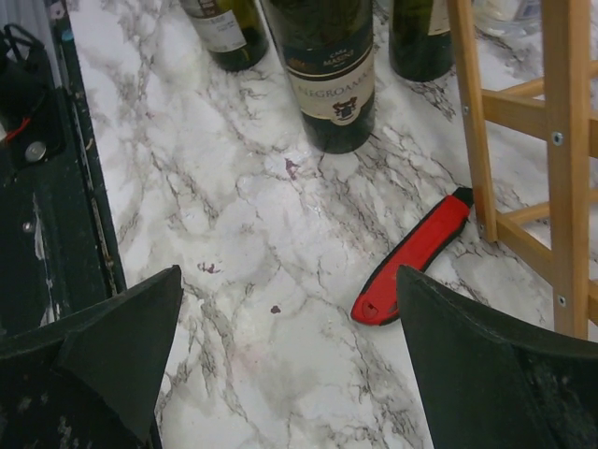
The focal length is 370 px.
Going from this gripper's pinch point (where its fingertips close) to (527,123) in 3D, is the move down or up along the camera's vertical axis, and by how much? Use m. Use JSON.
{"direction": "up", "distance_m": 0.083}

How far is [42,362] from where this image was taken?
0.070m

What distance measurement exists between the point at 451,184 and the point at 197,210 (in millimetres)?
261

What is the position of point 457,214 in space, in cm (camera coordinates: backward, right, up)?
(-32.4, 13.8, 1.1)

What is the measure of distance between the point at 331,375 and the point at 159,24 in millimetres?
502

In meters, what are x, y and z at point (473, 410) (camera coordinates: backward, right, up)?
(-0.083, 0.039, -0.042)

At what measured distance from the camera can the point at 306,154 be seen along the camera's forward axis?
1.283ft

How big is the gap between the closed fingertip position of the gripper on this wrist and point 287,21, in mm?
173

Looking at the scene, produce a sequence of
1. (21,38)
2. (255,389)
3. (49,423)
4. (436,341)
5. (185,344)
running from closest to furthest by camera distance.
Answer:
(49,423) < (436,341) < (255,389) < (185,344) < (21,38)

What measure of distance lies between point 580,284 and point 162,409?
13.51 inches

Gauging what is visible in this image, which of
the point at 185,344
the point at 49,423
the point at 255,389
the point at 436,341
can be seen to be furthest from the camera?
the point at 185,344

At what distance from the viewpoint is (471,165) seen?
299 millimetres

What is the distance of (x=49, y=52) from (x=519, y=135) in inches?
24.53

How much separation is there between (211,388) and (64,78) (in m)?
0.469

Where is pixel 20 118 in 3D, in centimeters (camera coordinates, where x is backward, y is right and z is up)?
(-48.1, -37.5, 14.5)

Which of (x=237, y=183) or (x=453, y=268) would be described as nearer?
(x=453, y=268)

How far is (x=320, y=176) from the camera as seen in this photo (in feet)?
1.245

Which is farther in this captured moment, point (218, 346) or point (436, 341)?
point (218, 346)

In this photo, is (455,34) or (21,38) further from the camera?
(21,38)

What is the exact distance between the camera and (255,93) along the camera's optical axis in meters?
0.431

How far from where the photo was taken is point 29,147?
46.6 centimetres

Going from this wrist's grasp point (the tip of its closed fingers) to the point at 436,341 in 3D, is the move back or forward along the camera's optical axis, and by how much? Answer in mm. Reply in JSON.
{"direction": "back", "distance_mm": 45}

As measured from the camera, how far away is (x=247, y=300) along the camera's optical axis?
352 millimetres

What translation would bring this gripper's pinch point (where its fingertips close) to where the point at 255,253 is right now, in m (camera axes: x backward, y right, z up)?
(-0.217, -0.040, -0.007)

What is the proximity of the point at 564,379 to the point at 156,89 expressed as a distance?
0.509 meters

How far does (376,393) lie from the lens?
0.305 meters

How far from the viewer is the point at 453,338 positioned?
93mm
